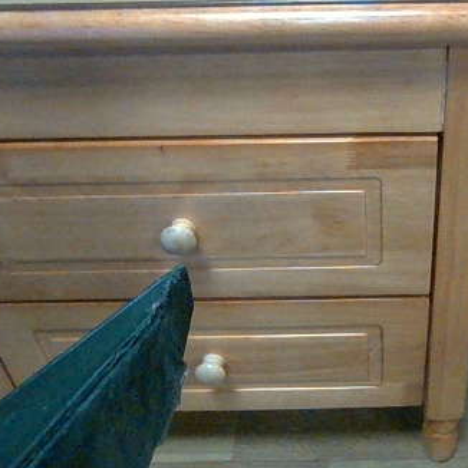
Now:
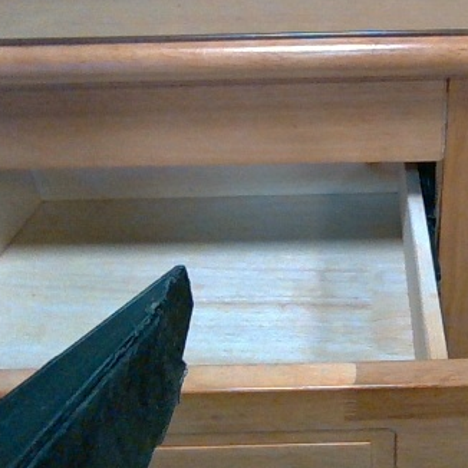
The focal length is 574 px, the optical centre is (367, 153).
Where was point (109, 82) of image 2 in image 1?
[112, 49]
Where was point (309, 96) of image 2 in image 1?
[310, 65]
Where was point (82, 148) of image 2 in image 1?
[84, 117]
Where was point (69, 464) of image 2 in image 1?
on the gripper
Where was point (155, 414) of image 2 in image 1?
on the gripper
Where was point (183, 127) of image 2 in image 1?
[184, 95]
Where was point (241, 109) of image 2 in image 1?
[243, 78]
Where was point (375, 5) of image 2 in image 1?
out of view
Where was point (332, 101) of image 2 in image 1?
[333, 69]
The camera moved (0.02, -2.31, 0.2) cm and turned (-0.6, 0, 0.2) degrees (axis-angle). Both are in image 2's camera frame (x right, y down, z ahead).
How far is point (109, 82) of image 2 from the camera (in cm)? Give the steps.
In image 1: (112, 49)
Lens distortion: small
With the camera's turn undone = (112, 49) rotated by (0.6, 0, -0.2) degrees = (111, 44)
Shift in y = 44 - 82 = -38 px
Pixels from centre = 44 - 153 = -109 px
Depth = (focal length · move down - pixels from centre · move ahead) / shift = (574 · (-2.31) - (-109) · 0.2) / (-38) = (-1325.94 - (-21.8)) / (-38) = -1304.14 / (-38) = 34.3 cm
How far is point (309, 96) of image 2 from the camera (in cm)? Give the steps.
In image 1: (310, 65)
Lens distortion: small
With the camera's turn undone = (310, 65) rotated by (0.6, 0, -0.2) degrees = (310, 59)
Shift in y = 59 - 96 = -37 px
Pixels from centre = 59 - 153 = -94 px
Depth = (focal length · move down - pixels from centre · move ahead) / shift = (574 · (-2.31) - (-94) · 0.2) / (-37) = (-1325.94 - (-18.8)) / (-37) = -1307.14 / (-37) = 35.3 cm
